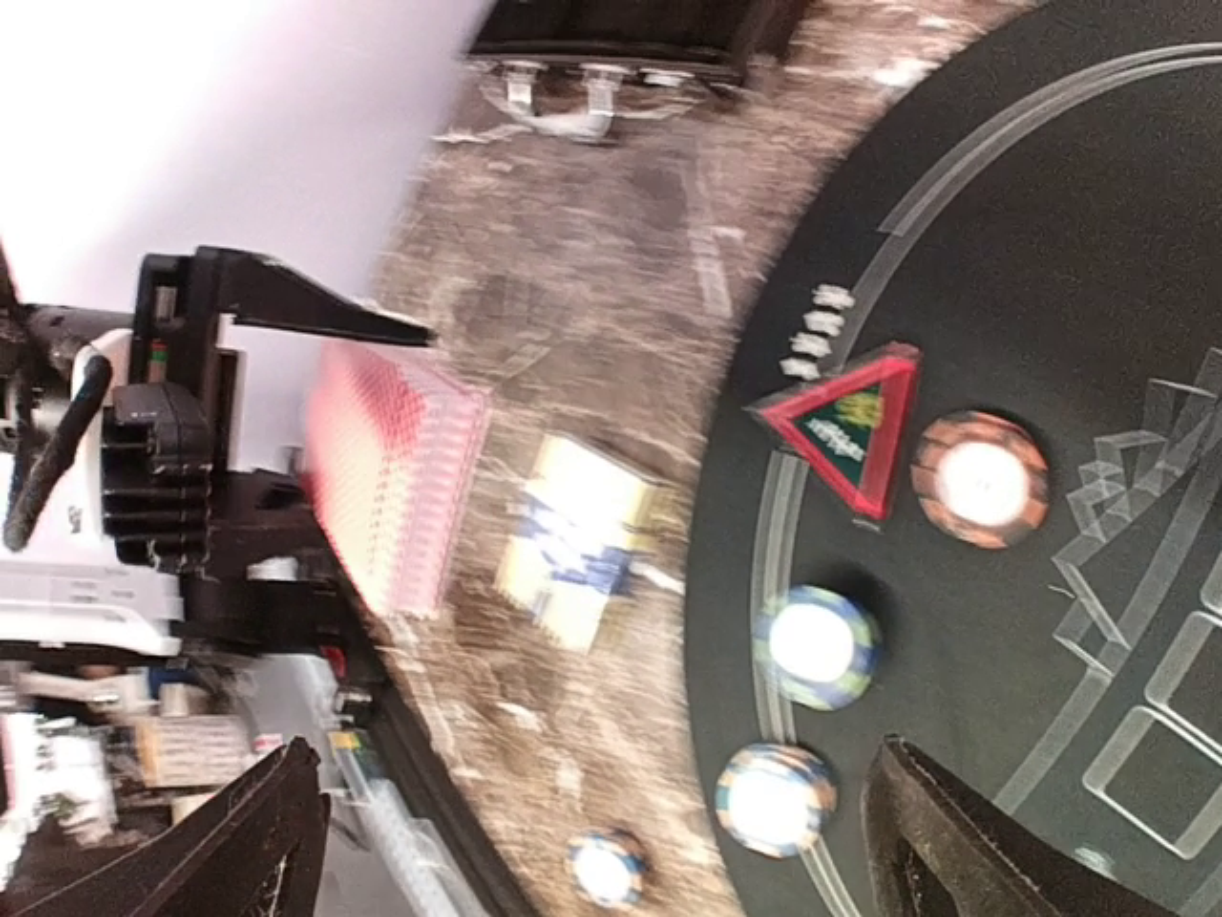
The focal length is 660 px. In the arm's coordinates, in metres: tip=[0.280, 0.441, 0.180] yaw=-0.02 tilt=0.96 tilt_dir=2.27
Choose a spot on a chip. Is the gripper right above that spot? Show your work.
Chip: pixel (978, 469)
Spot straight below the gripper: (909, 672)
Gap right in the image ≈ 0.033 m
Gap up in the image ≈ 0.069 m
Image right, in the arm's axes = (cos(yaw), sin(yaw)) = (cos(-0.02), sin(-0.02)) = (1.000, -0.020)
Image up, in the arm's axes = (-sin(yaw), cos(yaw)) = (0.020, 1.000)
Move = gap right × image right + gap up × image up = 0.033 × (1.000, -0.020) + 0.069 × (0.020, 1.000) = (0.034, 0.068) m
Target = tip + move = (0.280, 0.441) + (0.034, 0.068) = (0.314, 0.509) m
Length of the move = √(0.034² + 0.068²) = 0.076 m
Lined up (within 0.02 m)? 0.076 ≥ 0.02, so no
